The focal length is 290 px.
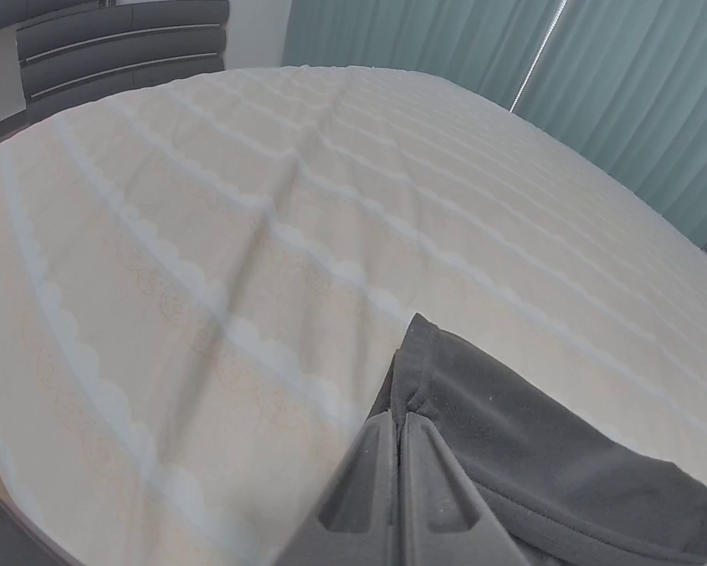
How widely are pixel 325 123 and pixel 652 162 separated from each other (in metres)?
1.593

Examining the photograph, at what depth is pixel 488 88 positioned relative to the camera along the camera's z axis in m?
1.195

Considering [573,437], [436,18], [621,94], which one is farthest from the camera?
[436,18]

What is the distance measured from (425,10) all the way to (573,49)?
0.797m

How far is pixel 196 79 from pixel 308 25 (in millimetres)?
1873

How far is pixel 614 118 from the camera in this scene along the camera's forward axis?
2.916 ft

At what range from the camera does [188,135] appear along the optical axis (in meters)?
0.275

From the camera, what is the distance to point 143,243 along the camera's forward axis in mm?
176

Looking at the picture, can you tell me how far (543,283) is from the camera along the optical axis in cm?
24.1

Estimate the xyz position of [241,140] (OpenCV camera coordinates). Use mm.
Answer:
(-126, -153, 289)

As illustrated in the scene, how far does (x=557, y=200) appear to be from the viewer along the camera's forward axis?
39.9 cm

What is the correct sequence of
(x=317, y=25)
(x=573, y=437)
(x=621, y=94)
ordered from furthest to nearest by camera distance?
1. (x=317, y=25)
2. (x=621, y=94)
3. (x=573, y=437)

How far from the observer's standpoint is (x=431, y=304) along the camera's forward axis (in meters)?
0.196

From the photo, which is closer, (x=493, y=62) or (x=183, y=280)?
(x=183, y=280)

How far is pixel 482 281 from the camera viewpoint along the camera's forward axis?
224mm

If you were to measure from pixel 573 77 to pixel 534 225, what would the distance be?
132.8 cm

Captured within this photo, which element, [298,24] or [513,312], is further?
[298,24]

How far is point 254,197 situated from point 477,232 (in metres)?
0.212

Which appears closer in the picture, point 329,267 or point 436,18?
point 329,267

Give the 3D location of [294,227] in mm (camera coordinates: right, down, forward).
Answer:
(-45, -41, 216)

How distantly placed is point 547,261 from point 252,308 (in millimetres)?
289

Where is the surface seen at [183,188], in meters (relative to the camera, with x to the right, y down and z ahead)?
(-0.143, -0.077, 0.219)

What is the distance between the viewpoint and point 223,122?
30.7 cm
